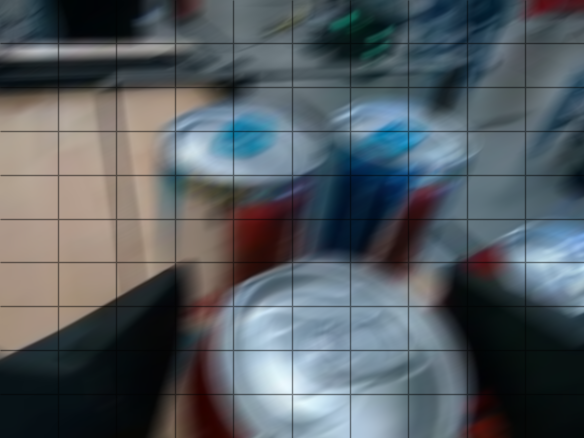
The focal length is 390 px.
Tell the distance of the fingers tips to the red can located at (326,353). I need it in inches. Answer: 1.1
